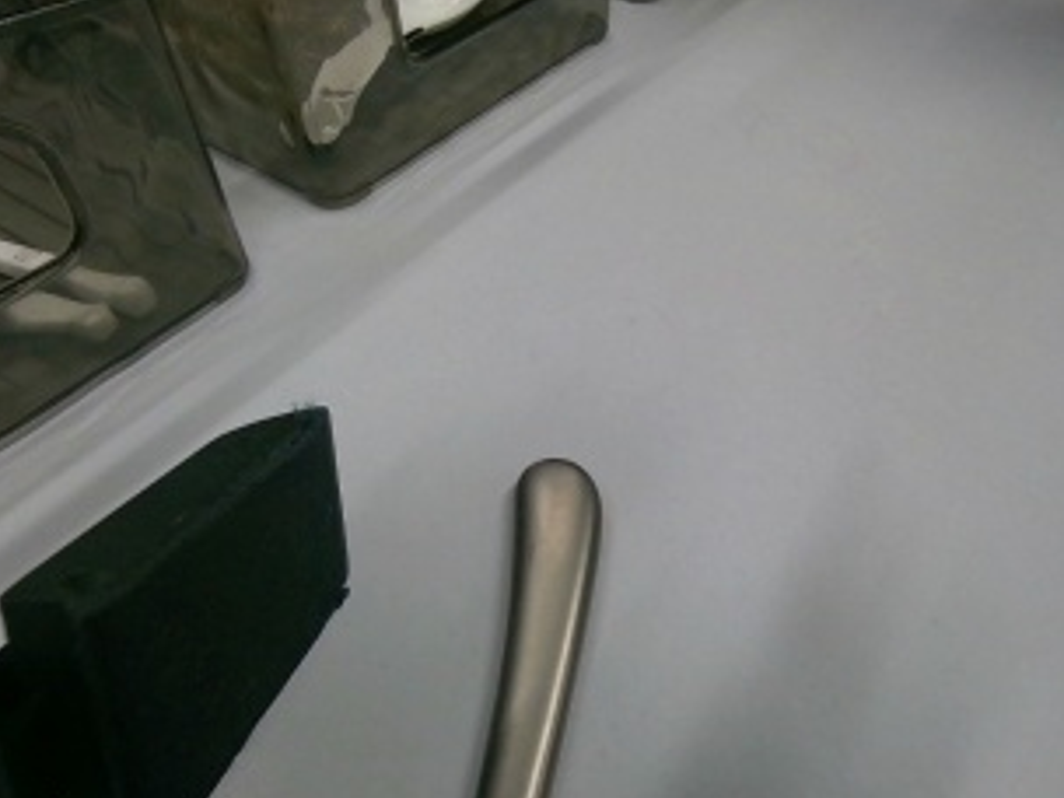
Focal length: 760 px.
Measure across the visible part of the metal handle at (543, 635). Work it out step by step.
Physical span ≈ 1.4 cm
Edges: (507, 631), (580, 640)
Span in the image = √((580 − 507)² + (640 − 631)²) = 74 px
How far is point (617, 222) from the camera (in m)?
0.232
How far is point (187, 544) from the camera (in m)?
0.063
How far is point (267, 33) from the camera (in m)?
0.189
